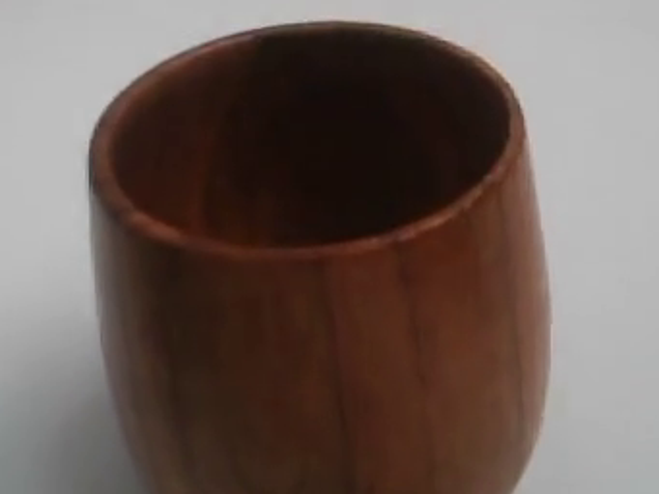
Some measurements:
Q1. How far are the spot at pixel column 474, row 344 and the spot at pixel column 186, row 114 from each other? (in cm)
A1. Around 7 cm, point to point.

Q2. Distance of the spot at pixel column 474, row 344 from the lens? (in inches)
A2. Estimated at 5 in.

